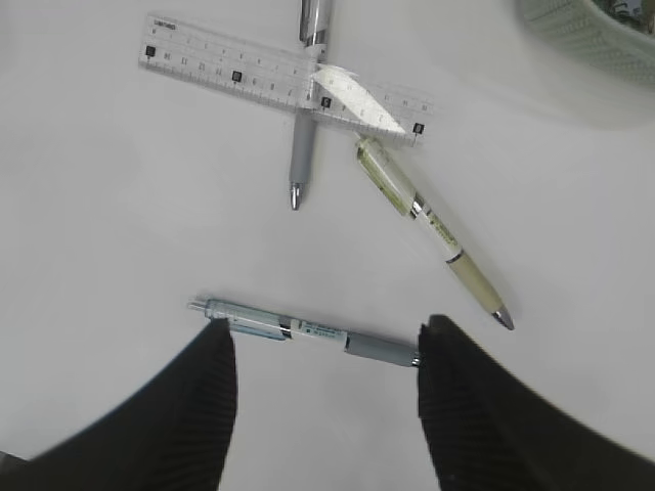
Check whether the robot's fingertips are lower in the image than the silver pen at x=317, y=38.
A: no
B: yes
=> B
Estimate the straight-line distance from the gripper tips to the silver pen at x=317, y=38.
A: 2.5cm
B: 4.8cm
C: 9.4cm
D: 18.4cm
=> D
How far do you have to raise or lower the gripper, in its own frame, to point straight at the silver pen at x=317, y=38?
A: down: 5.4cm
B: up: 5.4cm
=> B
